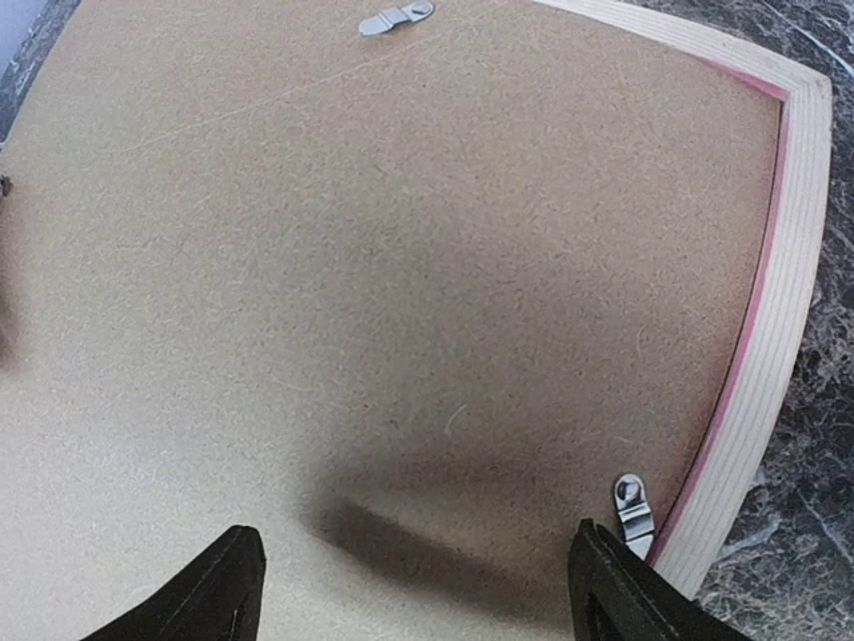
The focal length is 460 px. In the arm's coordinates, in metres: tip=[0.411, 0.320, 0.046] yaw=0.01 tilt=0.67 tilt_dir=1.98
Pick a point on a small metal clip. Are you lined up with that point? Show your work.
Small metal clip: at (392, 16)
Where the gripper would land if it went straight down: (435, 534)
Offset right in the picture: about -0.010 m
Offset up in the picture: about 0.159 m
Picture right, in the arm's axes = (cos(yaw), sin(yaw)) = (cos(0.01), sin(0.01)) = (1.000, 0.010)
Picture up, in the arm's axes = (-sin(yaw), cos(yaw)) = (-0.010, 1.000)
Move = offset right * picture right + offset up * picture up = -0.010 * (1.000, 0.010) + 0.159 * (-0.010, 1.000) = (-0.012, 0.159) m
Target = tip + move = (0.411, 0.320) + (-0.012, 0.159) = (0.399, 0.479) m
Distance to move = sqrt((-0.012)^2 + 0.159^2) = 0.159 m
Lined up (within 0.02 m)? 0.159 >= 0.02, so no
